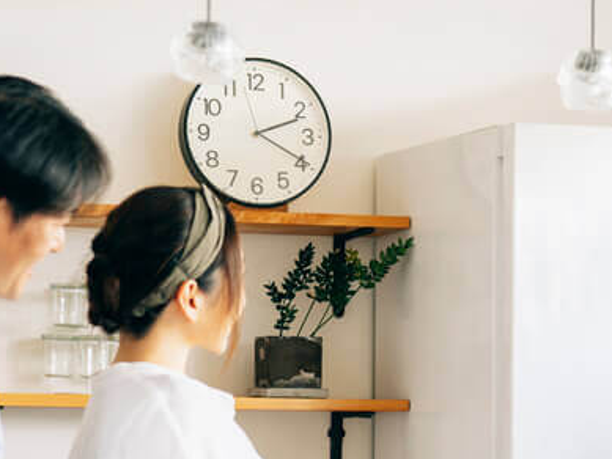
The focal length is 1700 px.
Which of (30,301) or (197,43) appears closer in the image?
(197,43)

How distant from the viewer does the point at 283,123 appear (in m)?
3.69

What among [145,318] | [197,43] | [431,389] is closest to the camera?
[145,318]

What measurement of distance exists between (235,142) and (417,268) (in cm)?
47

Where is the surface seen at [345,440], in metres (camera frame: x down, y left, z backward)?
(0.47, -0.09, -3.77)

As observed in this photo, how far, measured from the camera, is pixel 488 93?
392cm

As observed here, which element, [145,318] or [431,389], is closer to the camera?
[145,318]

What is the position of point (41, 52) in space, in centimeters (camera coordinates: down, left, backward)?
(-38, 57, -370)

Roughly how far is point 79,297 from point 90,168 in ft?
6.27

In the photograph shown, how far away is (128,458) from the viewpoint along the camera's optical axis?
196 cm

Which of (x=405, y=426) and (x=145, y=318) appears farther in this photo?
(x=405, y=426)

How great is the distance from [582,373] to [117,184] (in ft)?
3.68

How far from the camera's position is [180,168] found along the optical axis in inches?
147

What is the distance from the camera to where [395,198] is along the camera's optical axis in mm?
3706

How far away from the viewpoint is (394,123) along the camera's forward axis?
12.6ft

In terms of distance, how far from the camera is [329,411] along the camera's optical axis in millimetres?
3677

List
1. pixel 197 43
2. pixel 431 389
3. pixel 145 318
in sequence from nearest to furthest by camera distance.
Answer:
1. pixel 145 318
2. pixel 197 43
3. pixel 431 389

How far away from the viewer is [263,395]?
3593 mm

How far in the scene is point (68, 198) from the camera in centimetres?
170

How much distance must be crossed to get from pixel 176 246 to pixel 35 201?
1.30ft

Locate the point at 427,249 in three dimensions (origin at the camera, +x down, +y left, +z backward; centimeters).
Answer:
(4, -25, -354)
